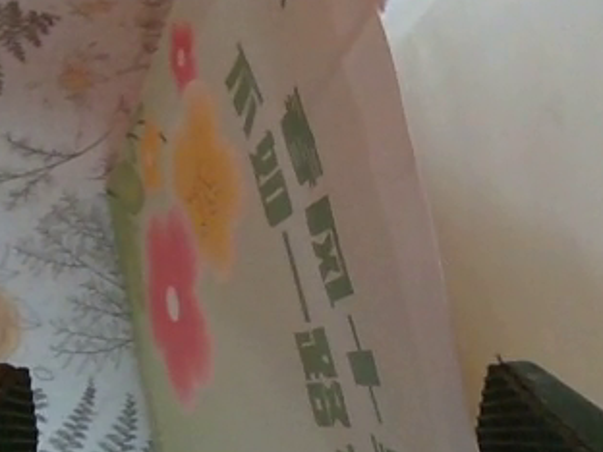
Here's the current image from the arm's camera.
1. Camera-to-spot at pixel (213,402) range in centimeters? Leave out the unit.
23.4
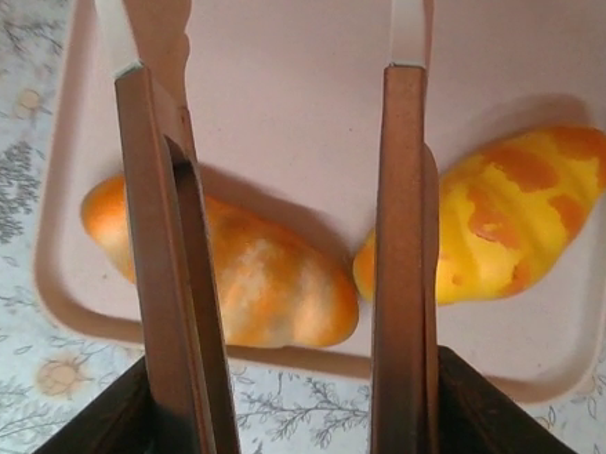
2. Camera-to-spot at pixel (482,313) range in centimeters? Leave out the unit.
26.4
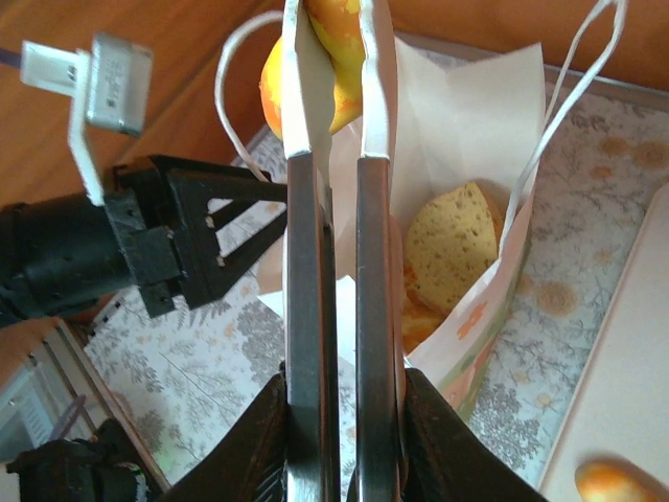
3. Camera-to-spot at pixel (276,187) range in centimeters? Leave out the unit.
22.3
